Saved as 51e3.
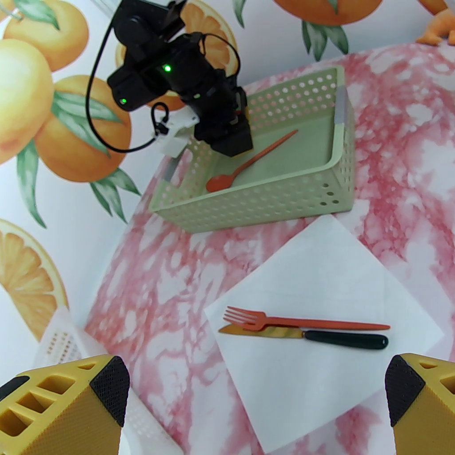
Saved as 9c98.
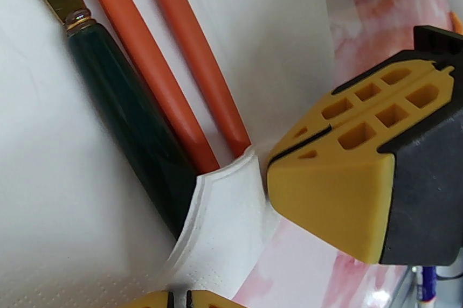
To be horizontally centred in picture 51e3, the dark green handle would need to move left.
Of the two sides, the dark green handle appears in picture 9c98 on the left.
